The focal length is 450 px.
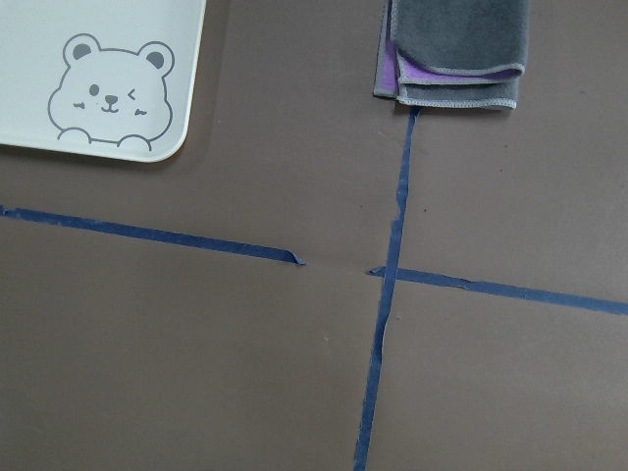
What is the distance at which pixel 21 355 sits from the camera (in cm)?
39.8

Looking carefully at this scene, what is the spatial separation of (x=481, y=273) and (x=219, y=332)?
230 mm

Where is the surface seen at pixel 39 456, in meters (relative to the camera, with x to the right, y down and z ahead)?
(-0.240, 0.194, 0.393)

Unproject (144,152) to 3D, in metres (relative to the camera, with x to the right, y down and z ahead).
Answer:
(-0.151, -0.072, 0.401)

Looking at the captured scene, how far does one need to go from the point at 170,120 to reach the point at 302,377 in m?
0.253

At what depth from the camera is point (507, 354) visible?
383 millimetres

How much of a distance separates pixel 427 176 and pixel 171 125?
229mm

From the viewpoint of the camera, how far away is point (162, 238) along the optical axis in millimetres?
398

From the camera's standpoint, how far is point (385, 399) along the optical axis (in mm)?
385

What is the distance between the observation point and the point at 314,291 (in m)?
0.391

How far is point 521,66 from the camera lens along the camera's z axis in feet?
1.196

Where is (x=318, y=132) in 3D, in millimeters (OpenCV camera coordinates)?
(3, -89, 398)

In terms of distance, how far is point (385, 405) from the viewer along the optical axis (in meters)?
0.384

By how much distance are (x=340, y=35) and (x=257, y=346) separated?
0.282 m

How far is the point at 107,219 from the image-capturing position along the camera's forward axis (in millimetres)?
401

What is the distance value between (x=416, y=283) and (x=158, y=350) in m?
0.230

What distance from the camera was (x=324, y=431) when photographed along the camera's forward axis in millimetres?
385

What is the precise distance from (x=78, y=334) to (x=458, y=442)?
1.112 ft
